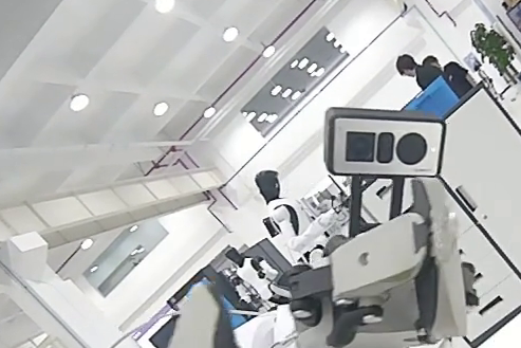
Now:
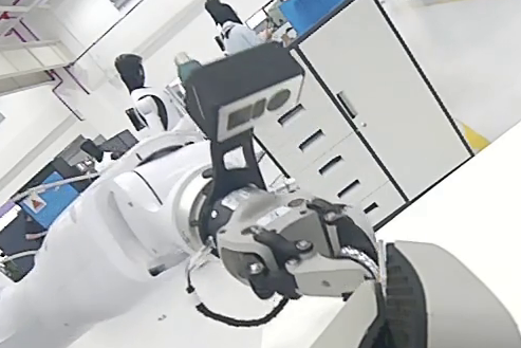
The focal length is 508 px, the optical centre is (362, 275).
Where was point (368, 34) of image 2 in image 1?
[487, 127]
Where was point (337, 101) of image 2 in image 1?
[456, 195]
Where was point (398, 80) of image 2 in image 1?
out of view
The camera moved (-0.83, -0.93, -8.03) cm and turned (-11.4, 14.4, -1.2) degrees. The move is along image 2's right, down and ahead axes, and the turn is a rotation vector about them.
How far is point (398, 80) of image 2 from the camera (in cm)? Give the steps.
Match in image 1: out of view, so can't triangulate
Estimated depth ≈ 217.6 cm
